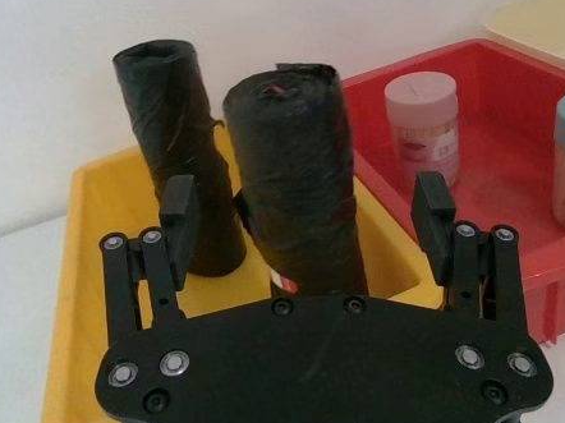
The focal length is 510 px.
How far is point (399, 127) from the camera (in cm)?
37.1
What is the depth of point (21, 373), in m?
0.31
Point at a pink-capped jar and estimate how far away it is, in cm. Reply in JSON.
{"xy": [421, 100], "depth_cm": 35.6}
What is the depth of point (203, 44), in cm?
43.8
